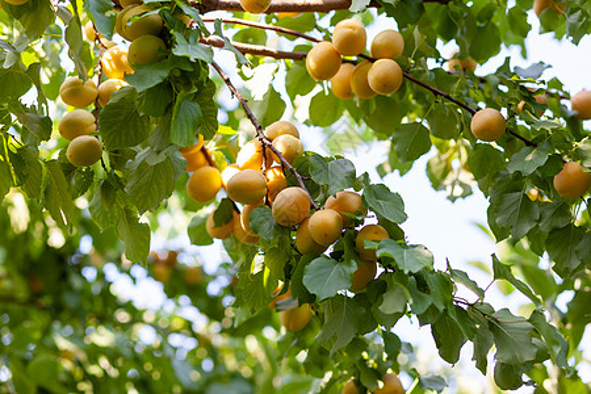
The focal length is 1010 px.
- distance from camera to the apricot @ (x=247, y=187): 39.3in
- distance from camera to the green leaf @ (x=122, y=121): 39.2in
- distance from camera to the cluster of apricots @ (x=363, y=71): 48.3in
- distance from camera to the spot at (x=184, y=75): 37.3in
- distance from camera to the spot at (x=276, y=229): 38.1in
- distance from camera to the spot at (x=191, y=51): 35.3in
